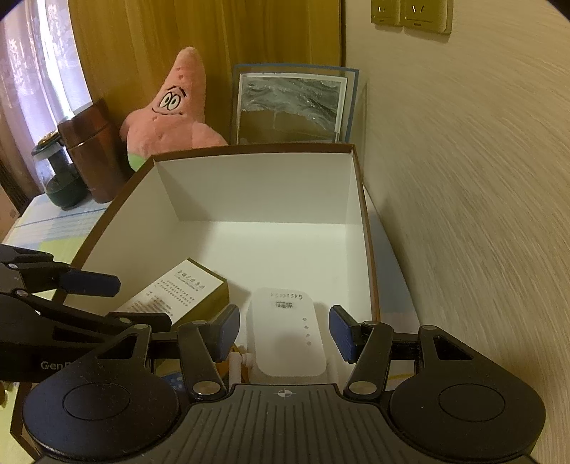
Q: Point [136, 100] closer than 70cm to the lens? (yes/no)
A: Yes
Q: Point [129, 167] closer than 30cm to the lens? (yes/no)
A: No
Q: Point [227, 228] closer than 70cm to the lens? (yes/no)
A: Yes
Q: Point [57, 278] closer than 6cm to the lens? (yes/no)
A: No
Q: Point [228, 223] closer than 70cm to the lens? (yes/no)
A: Yes
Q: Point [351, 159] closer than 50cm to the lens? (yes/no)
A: Yes
